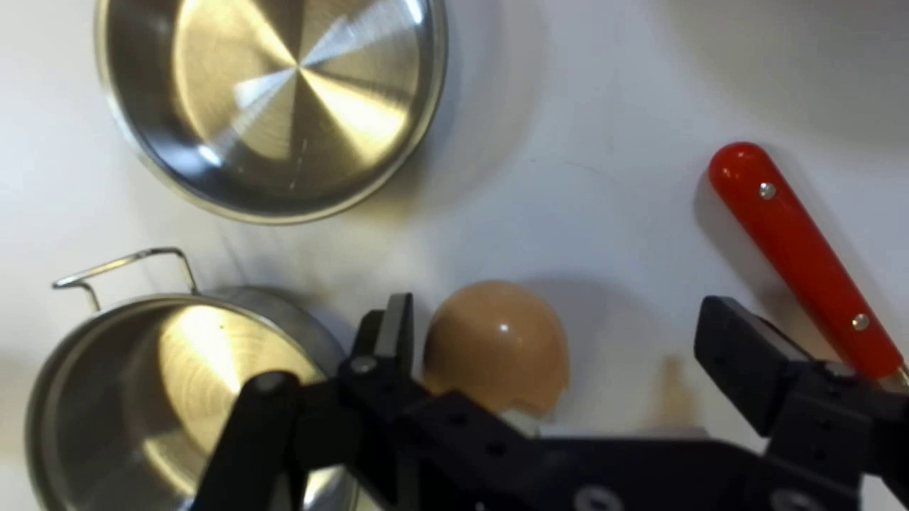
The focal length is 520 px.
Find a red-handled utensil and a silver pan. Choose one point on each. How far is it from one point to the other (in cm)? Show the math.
Red-handled utensil: pixel (802, 249), depth ≈ 15.7 cm
Silver pan: pixel (284, 106), depth ≈ 17.0 cm
Offset across the image ≈ 16.7 cm
Depth offset = 17.0 − 15.7 = 1.3 cm
Total distance = √(offset across the image² + depth offset²) = √(16.7² + 1.3²) = 16.8 cm
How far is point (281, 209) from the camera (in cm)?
16.0
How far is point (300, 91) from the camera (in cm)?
16.9
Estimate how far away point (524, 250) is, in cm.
17.6
